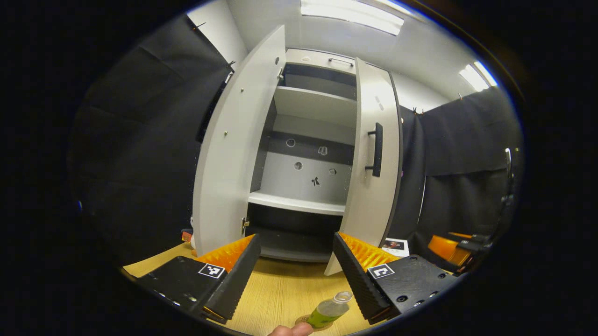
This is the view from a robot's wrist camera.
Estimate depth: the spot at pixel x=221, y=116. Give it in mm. Approximately 177mm
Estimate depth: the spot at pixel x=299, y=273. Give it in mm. Approximately 444mm
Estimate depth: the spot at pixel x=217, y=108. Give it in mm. Approximately 171mm
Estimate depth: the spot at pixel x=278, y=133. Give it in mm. Approximately 678mm
